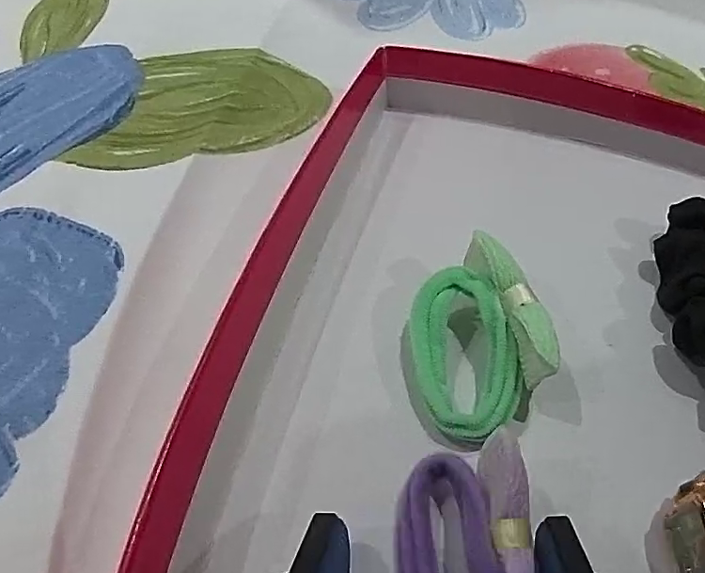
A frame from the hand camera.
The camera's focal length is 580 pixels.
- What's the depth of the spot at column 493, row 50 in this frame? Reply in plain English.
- Roughly 0.244 metres from the viewpoint.
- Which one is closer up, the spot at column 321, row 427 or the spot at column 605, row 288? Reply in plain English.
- Closer: the spot at column 321, row 427
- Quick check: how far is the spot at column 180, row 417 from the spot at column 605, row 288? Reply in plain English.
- About 0.127 metres.
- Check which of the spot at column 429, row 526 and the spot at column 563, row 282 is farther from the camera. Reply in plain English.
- That would be the spot at column 563, row 282.
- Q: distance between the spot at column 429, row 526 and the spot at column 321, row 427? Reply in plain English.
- 0.037 metres or so.
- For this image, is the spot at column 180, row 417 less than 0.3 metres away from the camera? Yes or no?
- Yes.
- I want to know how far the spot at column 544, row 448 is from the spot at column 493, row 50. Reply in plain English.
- 0.185 metres or so.
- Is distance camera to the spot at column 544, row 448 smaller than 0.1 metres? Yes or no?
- No.
